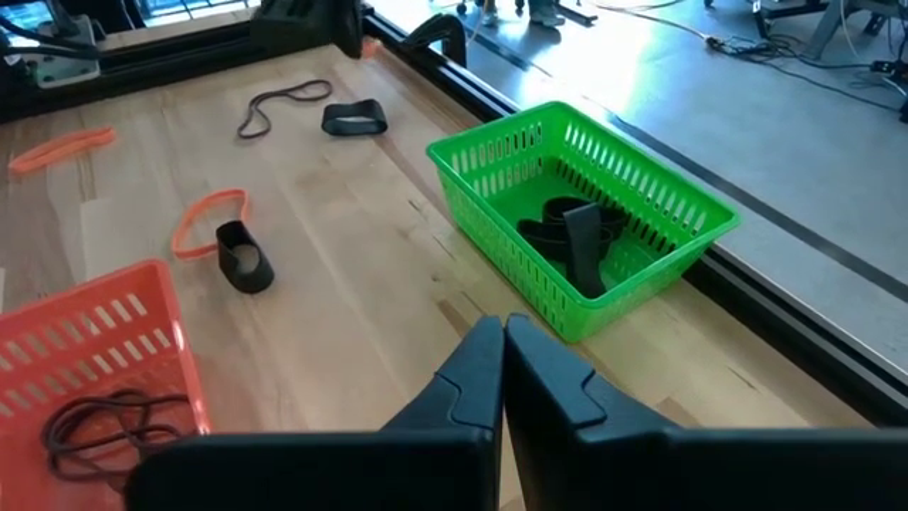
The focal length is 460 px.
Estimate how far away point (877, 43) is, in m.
2.527
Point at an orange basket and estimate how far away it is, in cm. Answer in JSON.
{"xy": [92, 342], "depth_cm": 22.5}
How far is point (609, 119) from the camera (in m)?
2.056
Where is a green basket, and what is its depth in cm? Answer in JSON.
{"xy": [544, 155], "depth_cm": 34.4}
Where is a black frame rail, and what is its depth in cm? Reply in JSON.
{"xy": [144, 66], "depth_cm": 46.8}
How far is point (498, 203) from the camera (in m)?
0.330
